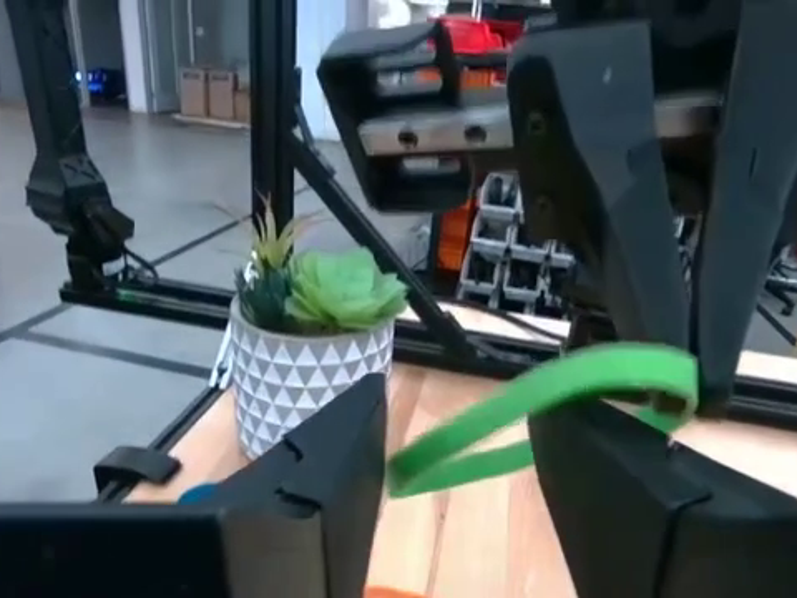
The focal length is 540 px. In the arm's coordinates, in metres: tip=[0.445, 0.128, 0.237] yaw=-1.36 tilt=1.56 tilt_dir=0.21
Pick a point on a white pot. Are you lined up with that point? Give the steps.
White pot: at (294, 371)
Going straight down, the gripper lands: below the picture
Gap right in the picture ≈ -0.078 m
Gap up in the picture ≈ 0.241 m
Picture right, in the arm's axes = (cos(yaw), sin(yaw)) = (cos(-1.36), sin(-1.36)) = (0.209, -0.978)
Picture up, in the arm's axes = (-sin(yaw), cos(yaw)) = (0.978, 0.209)
Move = gap right × picture right + gap up × picture up = -0.078 × (0.209, -0.978) + 0.241 × (0.978, 0.209) = (0.219, 0.127) m
New position = tip + move = (0.445, 0.128) + (0.219, 0.127) = (0.664, 0.255) m
Length of the move = √(0.219² + 0.127²) = 0.253 m
Lined up (within 0.02 m)? 0.253 ≥ 0.02, so no
